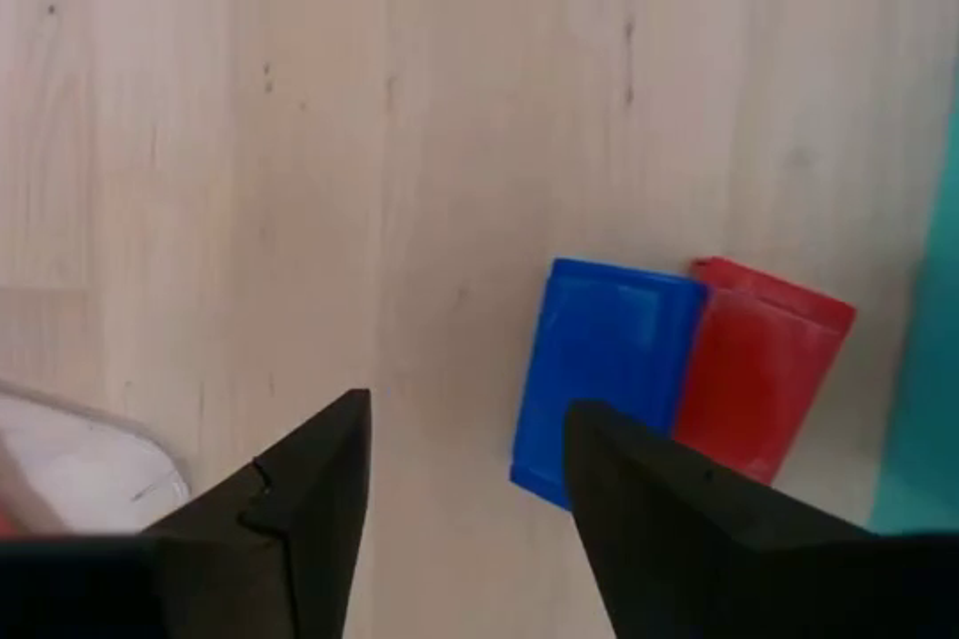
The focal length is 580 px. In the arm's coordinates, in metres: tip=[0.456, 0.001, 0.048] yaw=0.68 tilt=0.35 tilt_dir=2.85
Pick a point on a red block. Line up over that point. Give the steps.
Red block: at (771, 331)
Going straight down, the gripper lands at: (494, 367)
Gap right in the image: about 0.065 m
Gap up in the image: about 0.013 m
Image right, in the arm's axes = (cos(yaw), sin(yaw)) = (cos(0.68), sin(0.68)) = (0.778, 0.629)
Image up, in the arm's axes = (-sin(yaw), cos(yaw)) = (-0.629, 0.778)
Move = gap right * image right + gap up * image up = 0.065 * (0.778, 0.629) + 0.013 * (-0.629, 0.778) = (0.042, 0.051) m
Target = tip + move = (0.456, 0.001) + (0.042, 0.051) = (0.498, 0.052) m
Distance to move = sqrt(0.042^2 + 0.051^2) = 0.066 m
Lined up already (within 0.02 m)? 0.066 >= 0.02, so no
